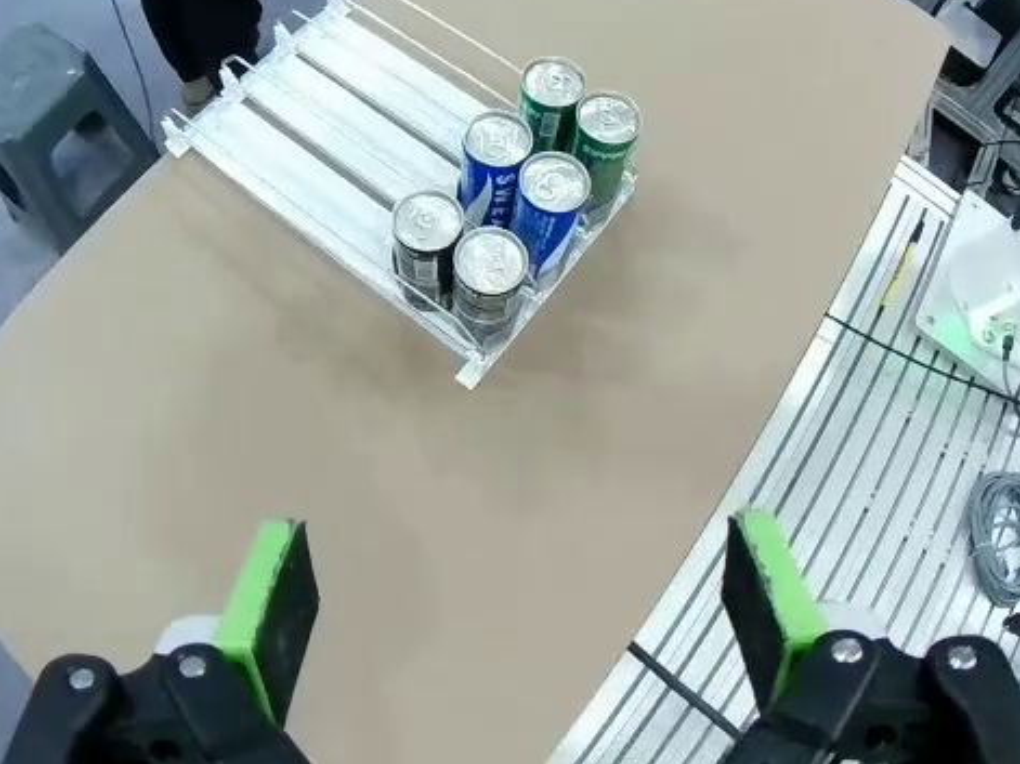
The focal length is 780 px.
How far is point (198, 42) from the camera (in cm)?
140.9
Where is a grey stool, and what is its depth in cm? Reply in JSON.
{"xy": [44, 117], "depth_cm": 124.5}
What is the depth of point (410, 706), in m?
0.527
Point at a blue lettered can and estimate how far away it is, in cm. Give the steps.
Position in the image: (553, 182)
Endpoints: (517, 206), (574, 227)
Size in the image = √((574 - 517)² + (227 - 206)²) = 61 px
True size ≈ 4.5 cm
Depth = focal length · true size / size in the image = 780 · 4.5 / 61 = 57.5 cm
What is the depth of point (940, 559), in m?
0.745
